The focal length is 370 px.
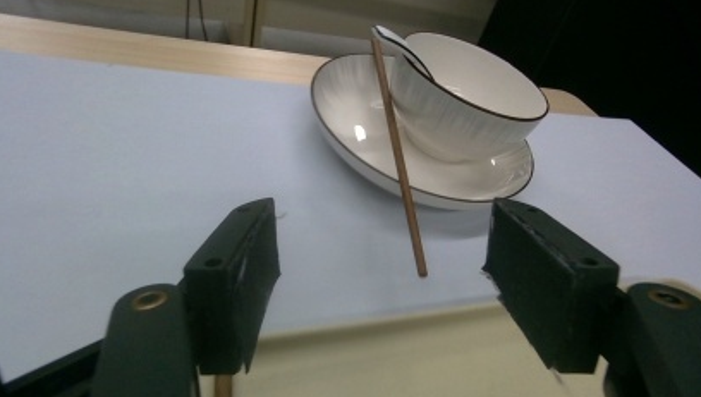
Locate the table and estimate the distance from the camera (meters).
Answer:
(93, 157), 0.211 meters

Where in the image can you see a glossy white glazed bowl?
[463,93]

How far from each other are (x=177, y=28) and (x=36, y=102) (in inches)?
47.31

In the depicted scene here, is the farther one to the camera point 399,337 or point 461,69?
point 461,69

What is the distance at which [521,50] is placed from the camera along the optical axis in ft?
4.26

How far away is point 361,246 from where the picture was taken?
222 millimetres

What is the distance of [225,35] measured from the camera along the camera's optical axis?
1.36 meters

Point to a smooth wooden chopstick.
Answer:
[399, 150]

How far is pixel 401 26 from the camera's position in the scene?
1546 millimetres

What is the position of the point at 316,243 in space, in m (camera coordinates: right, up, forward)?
(-0.019, -0.026, 0.215)

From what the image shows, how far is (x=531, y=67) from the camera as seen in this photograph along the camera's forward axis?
4.211 ft

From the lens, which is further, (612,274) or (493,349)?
(493,349)

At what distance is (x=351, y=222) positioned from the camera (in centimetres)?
23.3

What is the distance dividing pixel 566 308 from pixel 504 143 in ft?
0.65

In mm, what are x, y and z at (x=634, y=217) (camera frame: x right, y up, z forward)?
(254, -17, 332)

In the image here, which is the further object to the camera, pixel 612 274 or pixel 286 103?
pixel 286 103

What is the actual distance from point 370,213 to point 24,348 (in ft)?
0.58

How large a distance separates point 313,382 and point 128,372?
0.12 metres

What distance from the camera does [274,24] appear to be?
4.544ft

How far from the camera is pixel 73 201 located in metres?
0.19
